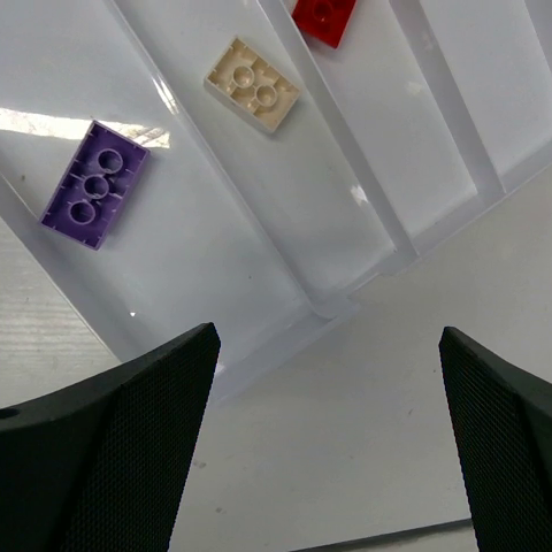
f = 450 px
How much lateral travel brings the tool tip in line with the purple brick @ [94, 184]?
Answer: Around 13.4cm left.
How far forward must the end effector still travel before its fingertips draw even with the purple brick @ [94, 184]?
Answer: Around 11.5cm to go.
